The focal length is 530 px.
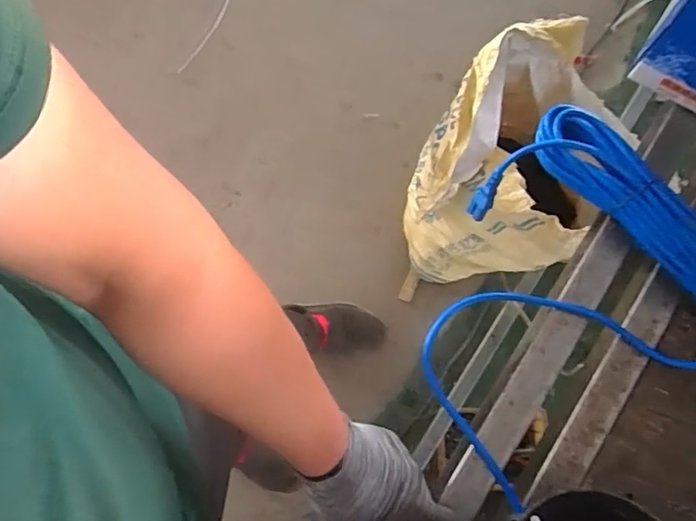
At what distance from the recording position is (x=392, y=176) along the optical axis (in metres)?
1.45

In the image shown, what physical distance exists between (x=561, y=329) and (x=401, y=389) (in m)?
0.83

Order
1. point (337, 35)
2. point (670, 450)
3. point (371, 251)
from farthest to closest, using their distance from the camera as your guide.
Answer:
point (337, 35), point (371, 251), point (670, 450)

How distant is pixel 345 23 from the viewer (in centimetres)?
163.7

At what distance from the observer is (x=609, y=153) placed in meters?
0.54

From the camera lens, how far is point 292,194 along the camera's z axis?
1.57 m

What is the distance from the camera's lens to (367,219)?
148.9cm

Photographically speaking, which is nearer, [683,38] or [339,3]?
[683,38]

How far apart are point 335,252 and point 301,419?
3.667 ft

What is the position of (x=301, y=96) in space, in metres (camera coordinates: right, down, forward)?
(-0.135, -0.478, 1.555)

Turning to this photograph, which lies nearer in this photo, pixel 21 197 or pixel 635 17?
pixel 21 197

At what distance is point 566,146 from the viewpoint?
0.55m

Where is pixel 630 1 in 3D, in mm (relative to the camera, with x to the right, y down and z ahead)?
(813, -748, 1547)

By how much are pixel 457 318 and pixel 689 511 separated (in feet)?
2.77

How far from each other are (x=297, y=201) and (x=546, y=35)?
0.87m

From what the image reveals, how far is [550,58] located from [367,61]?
0.80 m

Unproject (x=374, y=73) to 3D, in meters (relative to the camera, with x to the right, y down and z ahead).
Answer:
(0.076, -0.541, 1.545)

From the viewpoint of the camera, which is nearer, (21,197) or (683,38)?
(21,197)

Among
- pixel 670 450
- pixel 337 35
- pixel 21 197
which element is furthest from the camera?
pixel 337 35

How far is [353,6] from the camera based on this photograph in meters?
1.66

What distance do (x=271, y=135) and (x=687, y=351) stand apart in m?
1.27

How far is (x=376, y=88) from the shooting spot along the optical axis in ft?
5.01

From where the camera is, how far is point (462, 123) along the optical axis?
856 mm
